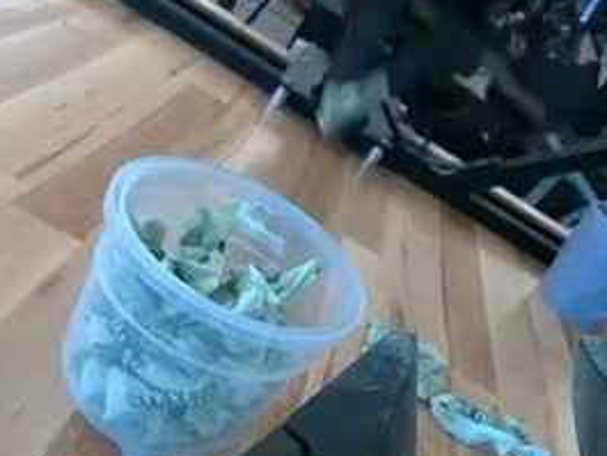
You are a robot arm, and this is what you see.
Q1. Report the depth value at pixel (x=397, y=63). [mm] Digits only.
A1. 367

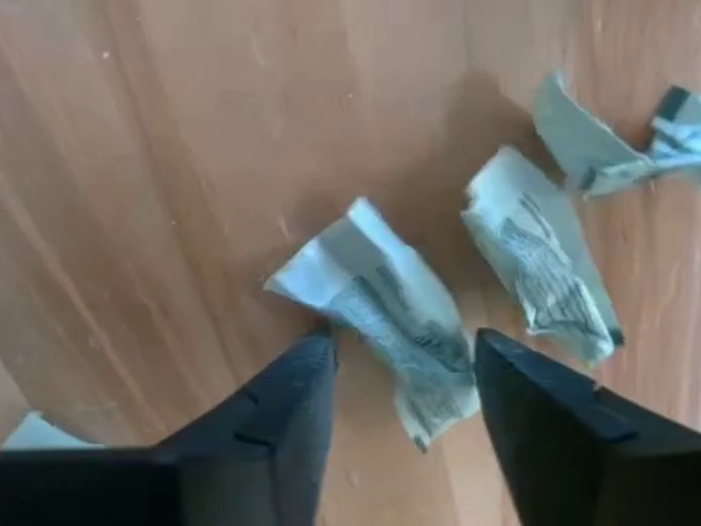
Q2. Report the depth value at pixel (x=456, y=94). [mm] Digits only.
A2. 94

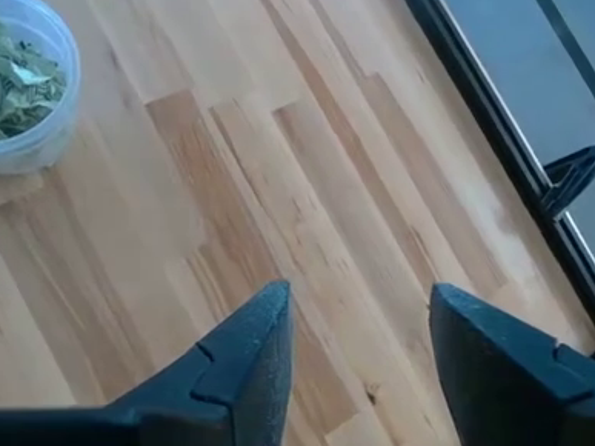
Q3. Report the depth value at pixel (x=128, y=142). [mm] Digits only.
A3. 383

